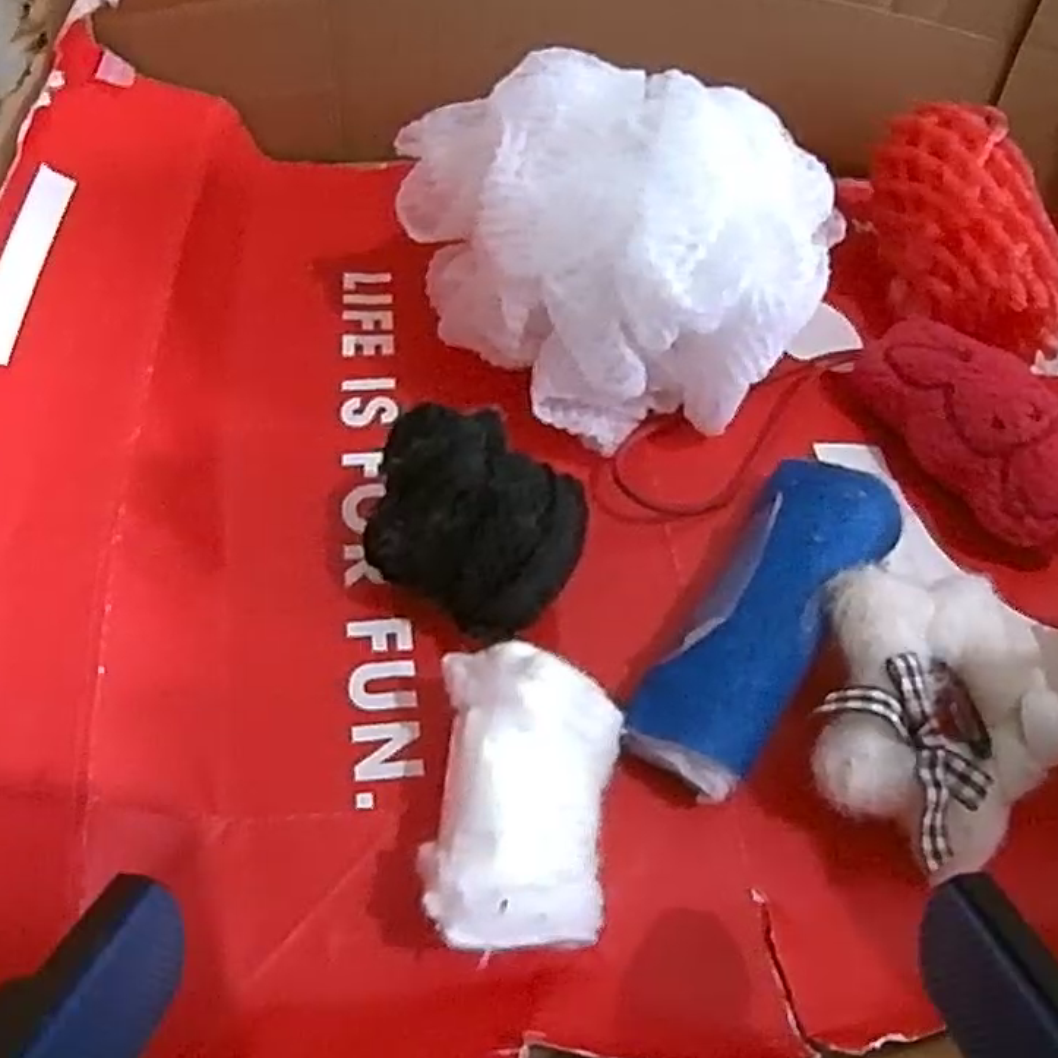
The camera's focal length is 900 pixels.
> If this photo were rotated 180 degrees, which side of the small white roll located at x=534, y=744 would the blue roll located at x=713, y=697 be on: right or left? Format: JSON
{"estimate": "left"}
> Cutting a strip off one side of this photo to lose the blue roll located at x=713, y=697 but keep the small white roll located at x=534, y=744, which side should I cut, left or right? Format: JSON
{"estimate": "right"}
